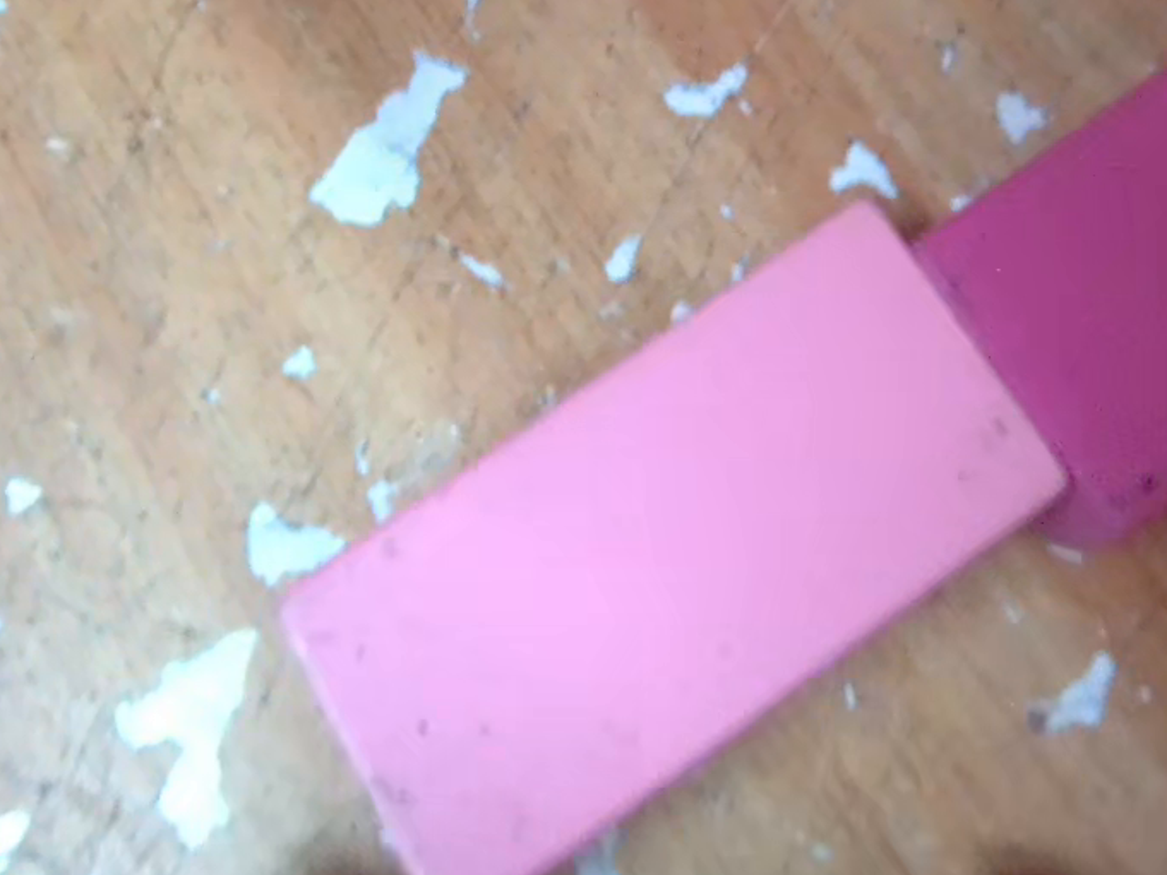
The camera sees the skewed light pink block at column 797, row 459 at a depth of 9.9 cm.
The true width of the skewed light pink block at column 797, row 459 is 2.9 cm.
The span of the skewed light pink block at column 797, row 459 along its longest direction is 6.1 cm.
